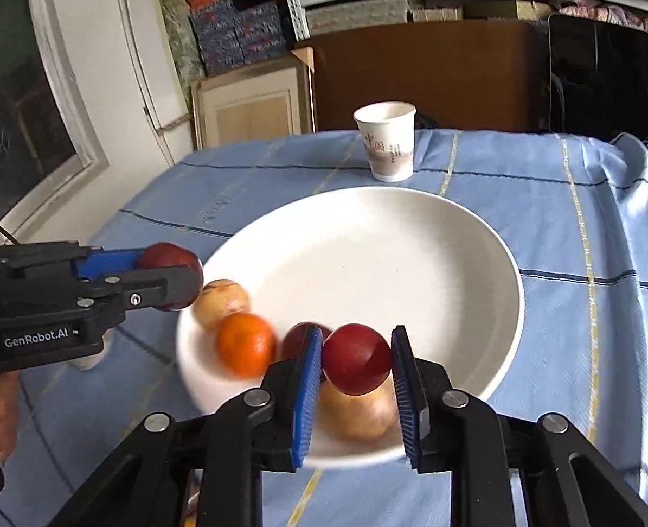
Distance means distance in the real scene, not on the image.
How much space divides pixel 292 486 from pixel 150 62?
165.5 cm

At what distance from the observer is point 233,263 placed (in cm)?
30.2

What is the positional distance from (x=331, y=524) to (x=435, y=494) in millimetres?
61

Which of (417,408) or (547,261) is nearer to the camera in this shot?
(417,408)

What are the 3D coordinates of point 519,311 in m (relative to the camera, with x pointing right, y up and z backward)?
(0.119, -0.031, -0.179)

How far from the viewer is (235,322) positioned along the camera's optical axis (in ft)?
0.700

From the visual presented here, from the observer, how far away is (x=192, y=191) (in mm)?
519

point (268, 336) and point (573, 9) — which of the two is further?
point (573, 9)

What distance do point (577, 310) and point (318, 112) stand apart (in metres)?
1.245

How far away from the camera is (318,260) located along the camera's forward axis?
0.307 m

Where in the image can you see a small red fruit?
(356,357)

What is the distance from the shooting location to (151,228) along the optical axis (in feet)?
1.509

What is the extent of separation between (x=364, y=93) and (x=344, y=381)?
4.010 ft

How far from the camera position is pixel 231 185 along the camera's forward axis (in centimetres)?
49.5

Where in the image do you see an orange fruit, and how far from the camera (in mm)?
(244,344), 207 mm

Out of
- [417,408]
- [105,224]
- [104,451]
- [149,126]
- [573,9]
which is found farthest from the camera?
[149,126]

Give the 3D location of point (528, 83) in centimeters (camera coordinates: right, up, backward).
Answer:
(66.1, 59.3, -83.1)

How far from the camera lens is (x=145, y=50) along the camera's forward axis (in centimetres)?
113.0

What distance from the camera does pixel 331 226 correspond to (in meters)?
0.325
